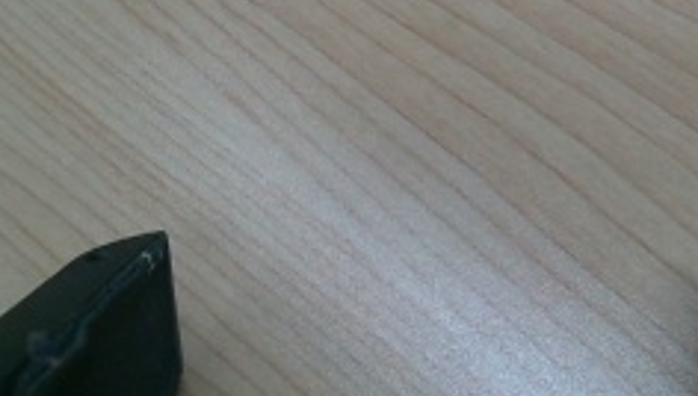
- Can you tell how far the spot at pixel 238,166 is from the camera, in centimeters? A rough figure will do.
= 12
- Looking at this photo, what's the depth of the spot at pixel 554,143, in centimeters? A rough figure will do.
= 12
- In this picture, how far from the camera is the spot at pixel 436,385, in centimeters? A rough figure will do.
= 10
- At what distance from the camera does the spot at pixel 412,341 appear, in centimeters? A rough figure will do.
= 10
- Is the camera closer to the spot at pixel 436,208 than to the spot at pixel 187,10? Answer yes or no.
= Yes.
